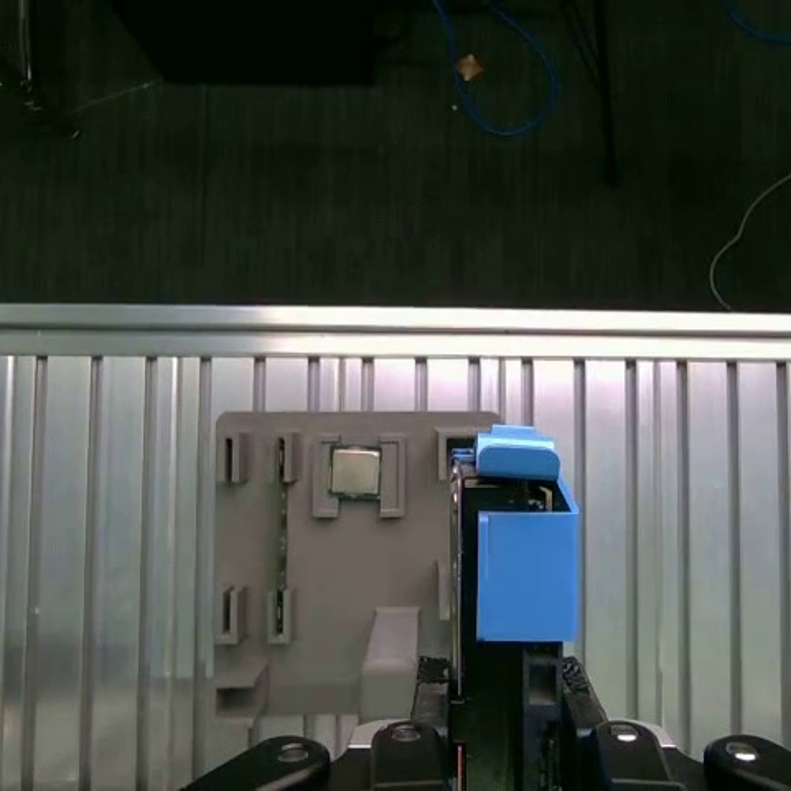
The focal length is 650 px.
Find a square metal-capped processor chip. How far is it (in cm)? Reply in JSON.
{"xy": [355, 465], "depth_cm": 45.9}
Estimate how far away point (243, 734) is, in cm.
46.4
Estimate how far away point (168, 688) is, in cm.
46.3
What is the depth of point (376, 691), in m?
0.33
